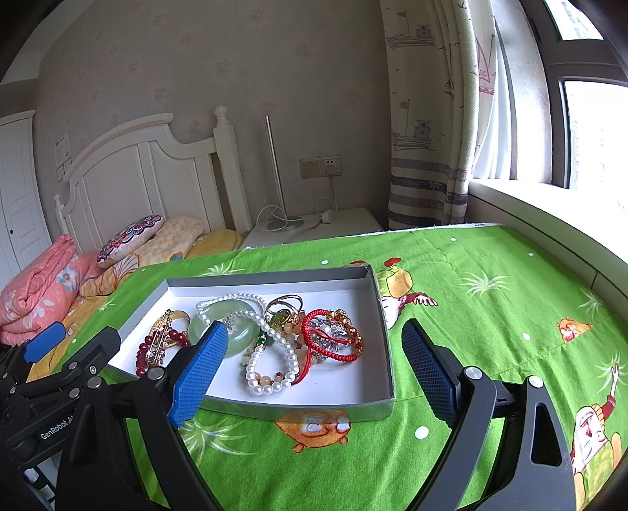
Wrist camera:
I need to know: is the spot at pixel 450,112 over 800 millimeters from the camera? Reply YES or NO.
NO
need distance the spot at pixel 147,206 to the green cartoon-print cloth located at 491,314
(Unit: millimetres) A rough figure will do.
The segment joining the spot at pixel 147,206 and the green cartoon-print cloth located at 491,314 has a length of 1369 millimeters.
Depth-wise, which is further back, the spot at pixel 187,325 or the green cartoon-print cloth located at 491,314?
Comparing the green cartoon-print cloth located at 491,314 and the spot at pixel 187,325, the more distant object is the spot at pixel 187,325.
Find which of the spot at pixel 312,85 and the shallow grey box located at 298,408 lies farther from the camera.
Of the pair the spot at pixel 312,85 and the shallow grey box located at 298,408, the one farther out is the spot at pixel 312,85.
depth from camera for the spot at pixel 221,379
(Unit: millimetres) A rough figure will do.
The distance between the lens and the spot at pixel 221,379 is 185 millimeters.
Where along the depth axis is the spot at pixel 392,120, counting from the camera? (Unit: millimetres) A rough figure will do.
The spot at pixel 392,120 is at a depth of 691 millimeters.
